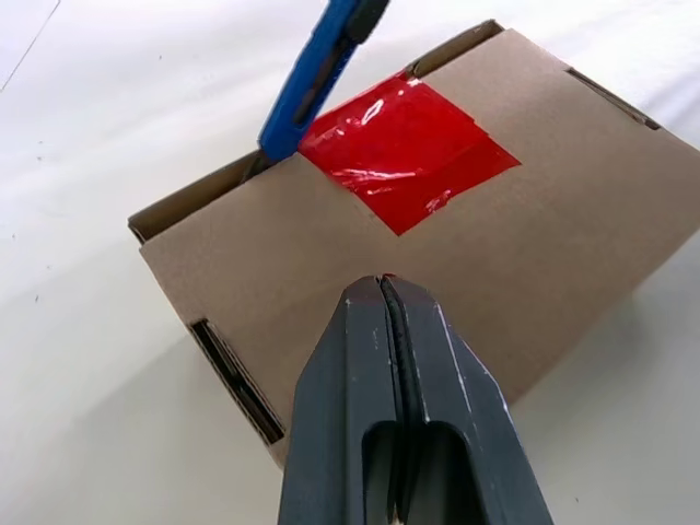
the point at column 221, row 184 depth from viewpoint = 12.9 centimetres
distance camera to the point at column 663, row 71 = 21.4 centimetres
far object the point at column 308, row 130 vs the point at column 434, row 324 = the point at column 308, row 130
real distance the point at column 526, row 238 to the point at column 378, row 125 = 5.7 centimetres
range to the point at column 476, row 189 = 12.5 centimetres
